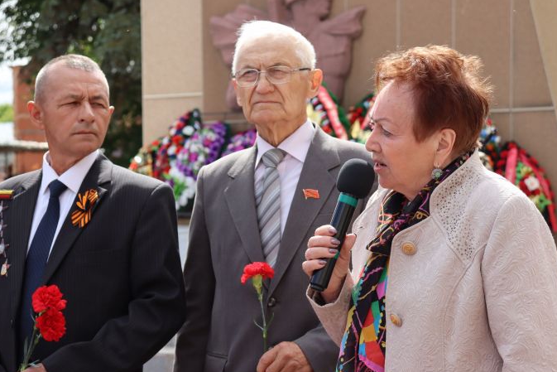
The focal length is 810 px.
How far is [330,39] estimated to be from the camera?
29.8 ft

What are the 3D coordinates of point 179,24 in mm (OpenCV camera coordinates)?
(-1368, -2223, 11134)

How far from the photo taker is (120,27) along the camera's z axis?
14.9 m

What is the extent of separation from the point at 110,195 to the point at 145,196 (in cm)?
14

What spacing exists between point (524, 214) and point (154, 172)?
8210 mm

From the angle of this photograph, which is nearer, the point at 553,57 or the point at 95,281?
the point at 95,281

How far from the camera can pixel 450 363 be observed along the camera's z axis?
2.12 m

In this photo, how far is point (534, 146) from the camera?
785 centimetres

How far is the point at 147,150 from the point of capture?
1038 centimetres

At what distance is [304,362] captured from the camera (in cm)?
288

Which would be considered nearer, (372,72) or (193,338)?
(193,338)

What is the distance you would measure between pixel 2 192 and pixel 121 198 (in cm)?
56

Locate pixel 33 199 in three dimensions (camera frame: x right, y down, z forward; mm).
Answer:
(-1021, 55, 3374)

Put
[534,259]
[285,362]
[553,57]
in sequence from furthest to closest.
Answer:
[553,57]
[285,362]
[534,259]

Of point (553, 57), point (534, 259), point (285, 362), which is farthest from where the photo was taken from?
point (553, 57)

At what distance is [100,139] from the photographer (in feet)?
11.1

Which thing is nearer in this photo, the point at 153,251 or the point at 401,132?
the point at 401,132

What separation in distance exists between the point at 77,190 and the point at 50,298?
0.64m

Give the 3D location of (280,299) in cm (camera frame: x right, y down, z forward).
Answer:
(1, 43, 307)

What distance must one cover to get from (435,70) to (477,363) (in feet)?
2.63

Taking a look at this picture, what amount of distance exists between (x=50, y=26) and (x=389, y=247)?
1497 centimetres

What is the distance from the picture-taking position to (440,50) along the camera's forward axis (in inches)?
91.0

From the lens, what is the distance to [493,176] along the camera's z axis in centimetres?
224
